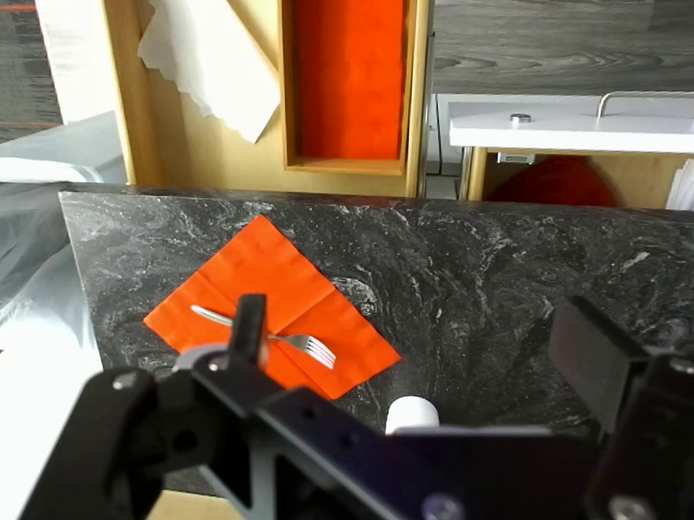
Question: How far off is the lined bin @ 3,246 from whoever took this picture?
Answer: 105.1 centimetres.

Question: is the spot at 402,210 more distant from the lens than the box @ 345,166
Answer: No.

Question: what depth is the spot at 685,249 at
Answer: 56.2 centimetres.

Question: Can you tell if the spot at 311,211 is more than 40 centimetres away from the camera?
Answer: Yes.

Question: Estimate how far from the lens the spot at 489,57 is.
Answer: 140.7 centimetres.

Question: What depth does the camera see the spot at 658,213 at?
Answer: 56.6 centimetres.

